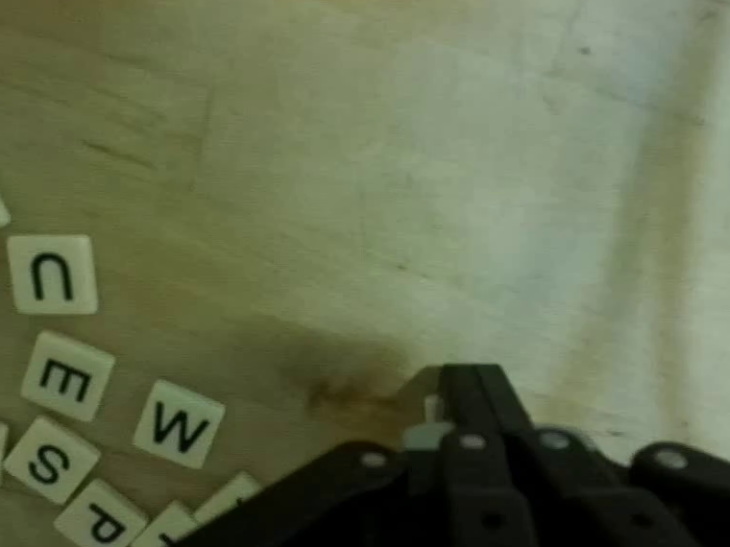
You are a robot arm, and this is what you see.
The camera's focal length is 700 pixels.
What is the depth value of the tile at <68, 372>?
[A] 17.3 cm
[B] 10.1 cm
A
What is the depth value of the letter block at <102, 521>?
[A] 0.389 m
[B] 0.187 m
B
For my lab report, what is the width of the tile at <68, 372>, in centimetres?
1.9 cm
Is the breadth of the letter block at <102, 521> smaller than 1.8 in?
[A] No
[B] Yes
B
